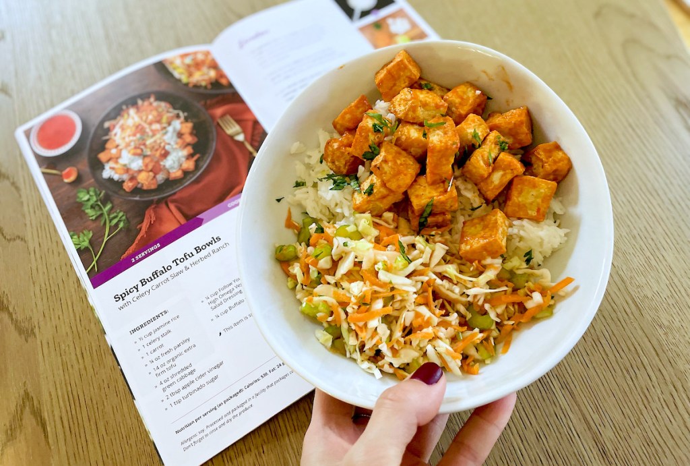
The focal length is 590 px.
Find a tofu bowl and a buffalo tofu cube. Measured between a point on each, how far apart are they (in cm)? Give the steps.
Tofu bowl: at (422, 228), depth ≈ 31.4 cm
Buffalo tofu cube: at (441, 149), depth ≈ 29.2 cm
Gap across the image ≈ 4.0 cm
Depth gap = 31.4 - 29.2 = 2.2 cm
Distance = √(gap across the image² + depth gap²) = √(4.0² + 2.2²) = 4.6 cm
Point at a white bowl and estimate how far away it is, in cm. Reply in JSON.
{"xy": [561, 264], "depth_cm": 29.3}
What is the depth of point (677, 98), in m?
0.379
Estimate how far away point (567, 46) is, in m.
0.405
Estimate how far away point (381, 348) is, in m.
0.286
